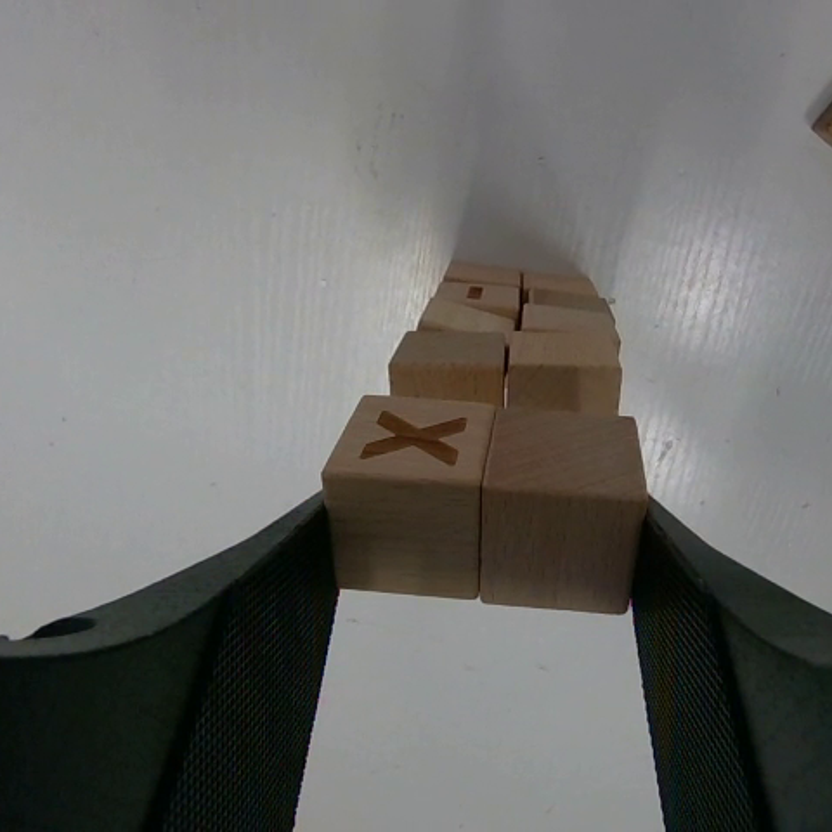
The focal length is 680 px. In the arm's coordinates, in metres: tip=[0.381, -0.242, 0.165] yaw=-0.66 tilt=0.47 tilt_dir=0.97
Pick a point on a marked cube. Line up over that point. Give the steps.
Marked cube: at (404, 468)
Spot straight below the gripper: (485, 500)
Offset right in the image ≈ -0.014 m
Offset up in the image ≈ 0.016 m
Image right, in the arm's axes = (cos(yaw), sin(yaw)) = (cos(-0.66), sin(-0.66)) = (0.790, -0.613)
Image up, in the arm's axes = (-sin(yaw), cos(yaw)) = (0.613, 0.790)
Move = offset right × image right + offset up × image up = -0.014 × (0.790, -0.613) + 0.016 × (0.613, 0.790) = (-0.001, 0.021) m
Target = tip + move = (0.381, -0.242) + (-0.001, 0.021) = (0.380, -0.221) m
Length of the move = √((-0.001)² + 0.021²) = 0.021 m
Lined up already (within 0.02 m)? 0.021 ≥ 0.02, so no
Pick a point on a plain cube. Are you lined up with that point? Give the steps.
Plain cube: at (435, 364)
Spot straight below the gripper: (485, 500)
Offset right in the image ≈ -0.016 m
Offset up in the image ≈ 0.018 m
Image right, in the arm's axes = (cos(yaw), sin(yaw)) = (cos(-0.66), sin(-0.66)) = (0.790, -0.613)
Image up, in the arm's axes = (-sin(yaw), cos(yaw)) = (0.613, 0.790)
Move = offset right × image right + offset up × image up = -0.016 × (0.790, -0.613) + 0.018 × (0.613, 0.790) = (-0.002, 0.024) m
Target = tip + move = (0.381, -0.242) + (-0.002, 0.024) = (0.379, -0.218) m
Length of the move = √((-0.002)² + 0.024²) = 0.024 m
Lined up (within 0.02 m)? 0.024 ≥ 0.02, so no
